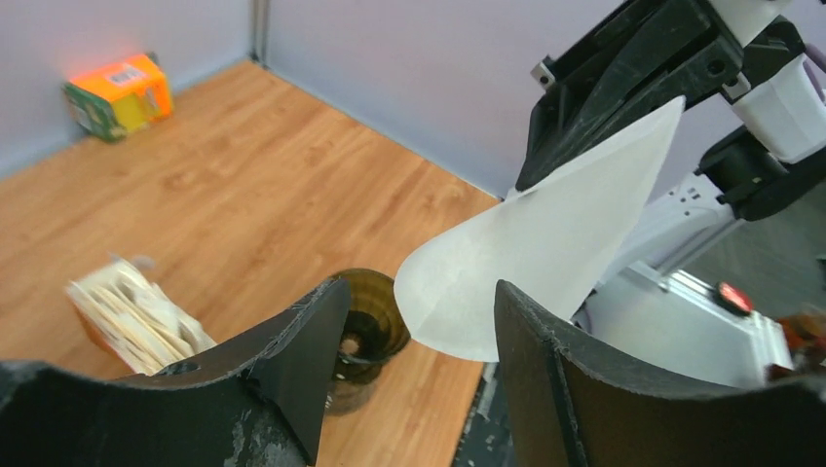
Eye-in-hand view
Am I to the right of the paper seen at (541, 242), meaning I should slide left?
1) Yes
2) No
2
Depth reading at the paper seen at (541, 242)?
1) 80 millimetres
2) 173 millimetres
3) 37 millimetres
2
